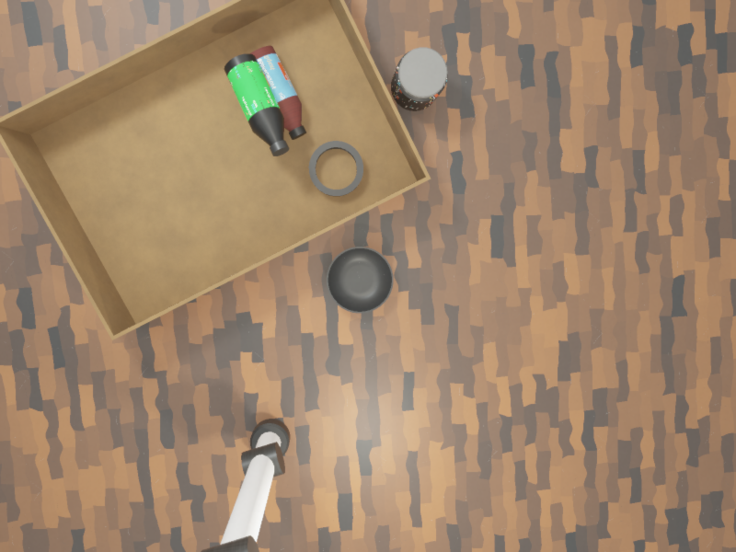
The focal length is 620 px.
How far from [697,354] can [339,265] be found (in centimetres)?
72.4

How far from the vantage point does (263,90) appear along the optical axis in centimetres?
102.4

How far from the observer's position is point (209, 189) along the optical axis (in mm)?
1146

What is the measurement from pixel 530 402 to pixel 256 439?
53.1cm

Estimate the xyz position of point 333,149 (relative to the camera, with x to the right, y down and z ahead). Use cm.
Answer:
(-6.4, -23.4, 115.1)

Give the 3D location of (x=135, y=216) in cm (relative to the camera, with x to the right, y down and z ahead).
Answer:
(-42.6, -10.9, 114.4)

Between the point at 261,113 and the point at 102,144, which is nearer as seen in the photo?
the point at 261,113

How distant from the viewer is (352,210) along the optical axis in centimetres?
116.3

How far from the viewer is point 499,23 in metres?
1.148

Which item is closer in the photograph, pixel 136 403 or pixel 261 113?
pixel 261 113

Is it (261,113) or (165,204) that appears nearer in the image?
(261,113)

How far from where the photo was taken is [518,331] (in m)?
1.203

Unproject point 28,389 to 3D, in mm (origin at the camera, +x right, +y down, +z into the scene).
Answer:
(-636, 212, 1166)

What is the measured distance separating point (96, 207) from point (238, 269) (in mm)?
280

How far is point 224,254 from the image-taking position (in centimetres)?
115.8

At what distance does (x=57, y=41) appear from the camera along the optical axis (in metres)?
1.112

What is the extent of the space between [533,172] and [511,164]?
45 mm

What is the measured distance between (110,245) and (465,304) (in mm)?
670

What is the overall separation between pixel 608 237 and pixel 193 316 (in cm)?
80.3

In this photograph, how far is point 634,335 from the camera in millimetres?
1215

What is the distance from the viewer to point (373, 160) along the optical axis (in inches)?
45.52
